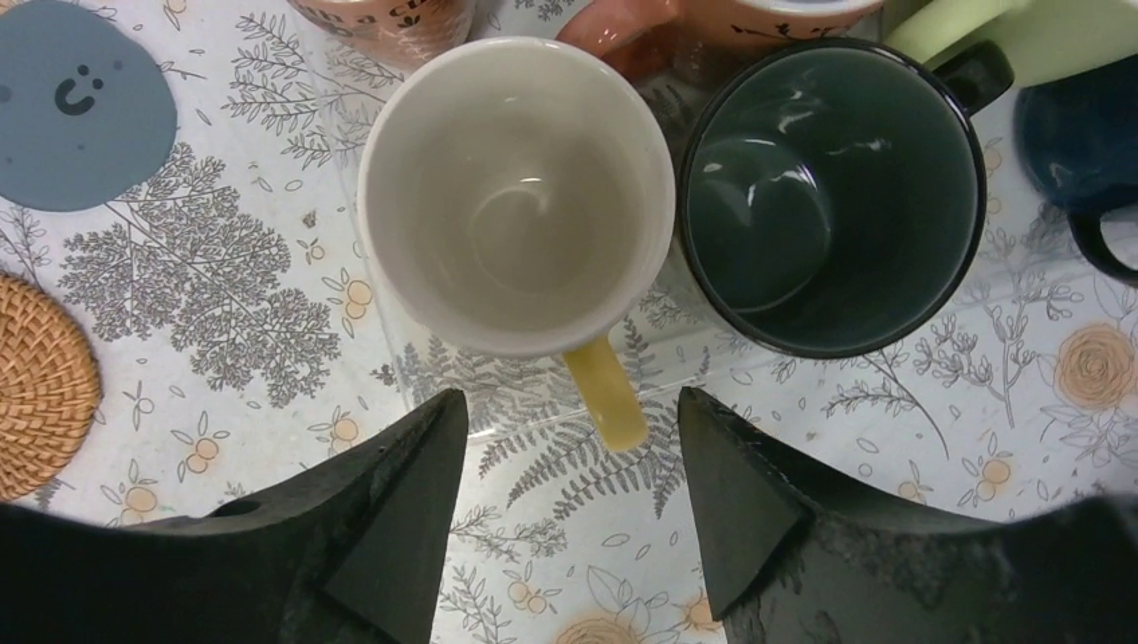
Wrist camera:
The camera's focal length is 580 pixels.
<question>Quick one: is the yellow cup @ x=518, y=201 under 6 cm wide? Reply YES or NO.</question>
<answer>NO</answer>
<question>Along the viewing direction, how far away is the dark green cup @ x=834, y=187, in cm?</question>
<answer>Somewhere near 23.0 cm.</answer>
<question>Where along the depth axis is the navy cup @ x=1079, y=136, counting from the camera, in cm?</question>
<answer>Approximately 22.1 cm.</answer>
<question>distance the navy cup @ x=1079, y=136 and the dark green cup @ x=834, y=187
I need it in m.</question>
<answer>About 0.093 m apart.</answer>
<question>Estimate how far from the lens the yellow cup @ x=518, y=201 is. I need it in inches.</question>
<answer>Roughly 9.7 in.</answer>
